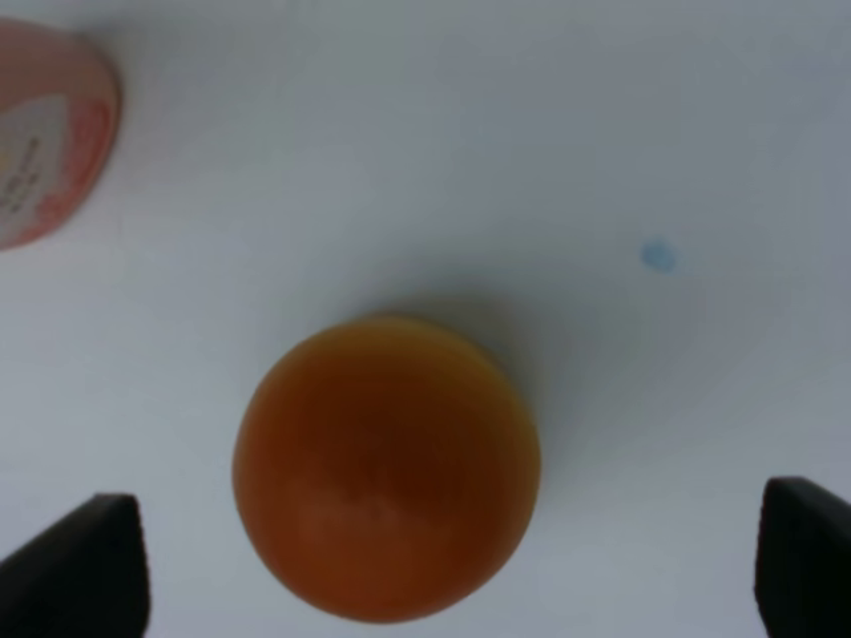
I'd like to know the vertical offset, gripper frame, from my fingers' line to the pink bottle near (57, 85).
A: 5cm up
B: 5cm down
-> A
How far should the hand move laterally to line up with the red-orange fruit near (388, 455) in centimetres?
-> 1cm to the left
would 12cm of forward travel leave the gripper short of the pink bottle near (57, 85)
A: Yes
B: No
-> B
